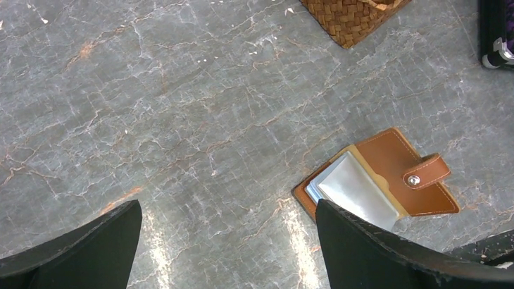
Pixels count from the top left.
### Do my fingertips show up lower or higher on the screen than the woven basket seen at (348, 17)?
In the picture, the fingertips appear lower than the woven basket seen at (348, 17).

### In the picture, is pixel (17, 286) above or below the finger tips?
Pixel (17, 286) appears below the finger tips in the picture.

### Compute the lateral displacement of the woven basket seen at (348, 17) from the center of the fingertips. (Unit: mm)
Estimate: 130 mm to the right.

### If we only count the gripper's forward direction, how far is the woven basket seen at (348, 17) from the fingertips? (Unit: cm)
I'd say 25.6 cm.

